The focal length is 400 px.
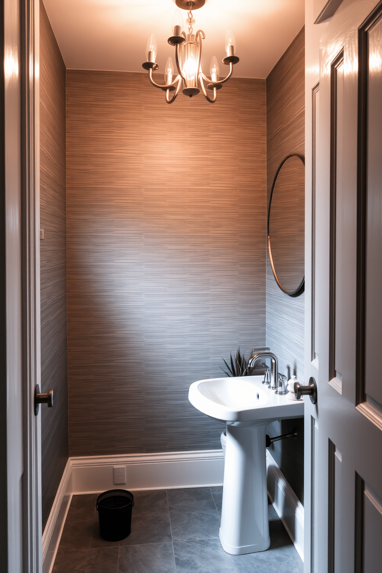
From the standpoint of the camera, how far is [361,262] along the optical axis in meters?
0.86

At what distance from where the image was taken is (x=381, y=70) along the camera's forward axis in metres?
0.76

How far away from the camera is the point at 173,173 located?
259 cm

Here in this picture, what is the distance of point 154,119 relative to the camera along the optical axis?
2.56 metres

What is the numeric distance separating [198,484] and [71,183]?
210cm

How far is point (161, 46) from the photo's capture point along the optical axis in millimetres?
2256

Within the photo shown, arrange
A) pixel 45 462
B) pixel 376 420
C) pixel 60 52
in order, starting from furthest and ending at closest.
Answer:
pixel 60 52 → pixel 45 462 → pixel 376 420

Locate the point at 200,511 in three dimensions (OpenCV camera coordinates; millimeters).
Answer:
(58, 1317, 2352)

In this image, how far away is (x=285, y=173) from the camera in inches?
88.7

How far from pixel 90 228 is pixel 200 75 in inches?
44.9

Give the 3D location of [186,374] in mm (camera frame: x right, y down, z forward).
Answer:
(-32, 578, 2635)

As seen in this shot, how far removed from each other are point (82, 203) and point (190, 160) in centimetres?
74

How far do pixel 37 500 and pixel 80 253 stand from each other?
5.76ft

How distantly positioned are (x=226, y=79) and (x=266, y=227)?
3.70 ft

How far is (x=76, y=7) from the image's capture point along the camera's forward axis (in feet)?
6.16

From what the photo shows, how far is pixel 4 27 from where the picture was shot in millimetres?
712

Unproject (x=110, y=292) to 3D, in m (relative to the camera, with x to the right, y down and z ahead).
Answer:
(-0.51, 0.04, 2.57)

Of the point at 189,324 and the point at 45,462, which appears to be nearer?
the point at 45,462

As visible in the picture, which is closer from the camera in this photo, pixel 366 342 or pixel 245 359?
pixel 366 342

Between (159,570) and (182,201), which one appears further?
(182,201)

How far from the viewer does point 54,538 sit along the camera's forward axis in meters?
1.97

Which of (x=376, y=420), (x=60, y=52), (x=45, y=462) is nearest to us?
(x=376, y=420)

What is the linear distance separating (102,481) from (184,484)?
53cm
